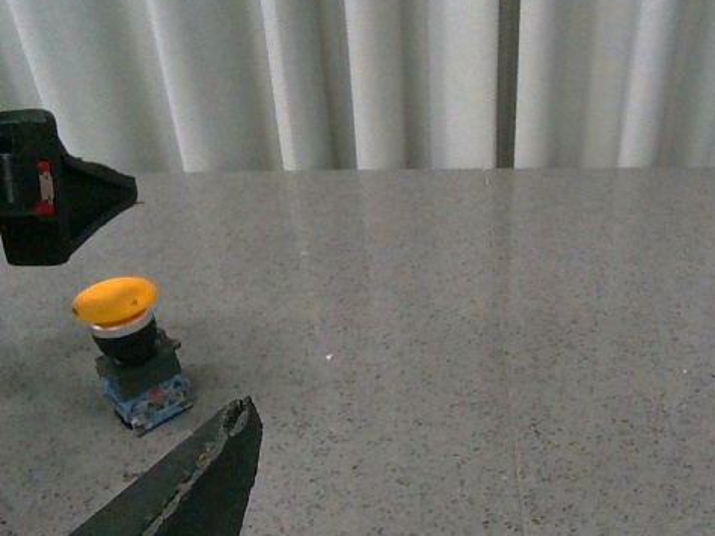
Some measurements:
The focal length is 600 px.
Edge to edge, the yellow button spans 0.037 m.
The yellow button lies at roughly 0.287 m from the camera.
